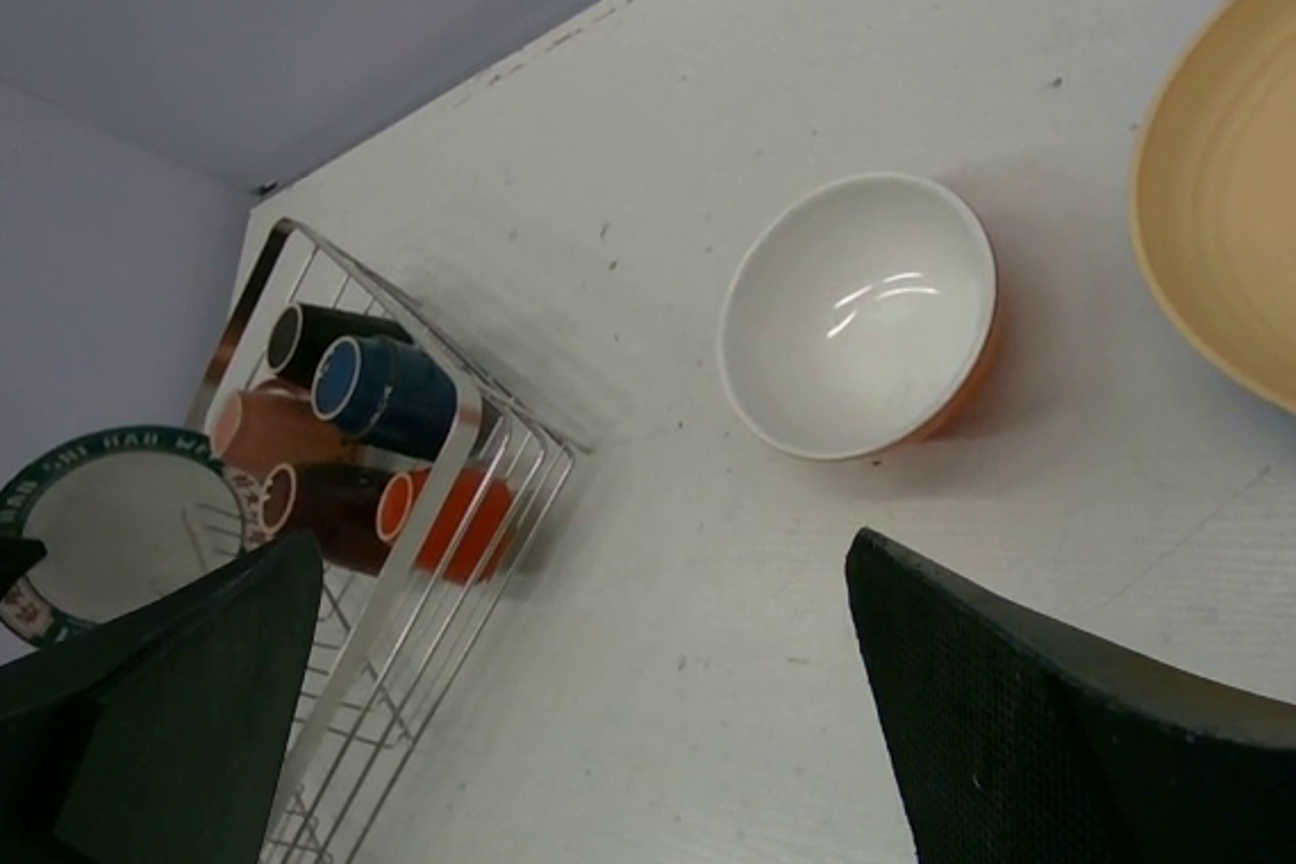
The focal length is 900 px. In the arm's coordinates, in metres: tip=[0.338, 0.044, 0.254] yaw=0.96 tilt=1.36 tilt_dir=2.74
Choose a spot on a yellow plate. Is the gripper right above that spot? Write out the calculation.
Yellow plate: at (1217, 146)
Spot straight below the gripper: (1071, 652)
Gap right in the image ≈ 0.086 m
Gap up in the image ≈ 0.148 m
Image right, in the arm's axes = (cos(yaw), sin(yaw)) = (cos(0.96), sin(0.96)) = (0.574, 0.819)
Image up, in the arm's axes = (-sin(yaw), cos(yaw)) = (-0.819, 0.574)
Move = gap right * image right + gap up * image up = 0.086 * (0.574, 0.819) + 0.148 * (-0.819, 0.574) = (-0.072, 0.155) m
Goal = tip + move = (0.338, 0.044) + (-0.072, 0.155) = (0.266, 0.199) m
Length of the move = sqrt((-0.072)^2 + 0.155^2) = 0.171 m
Lined up (within 0.02 m)? 0.171 >= 0.02, so no
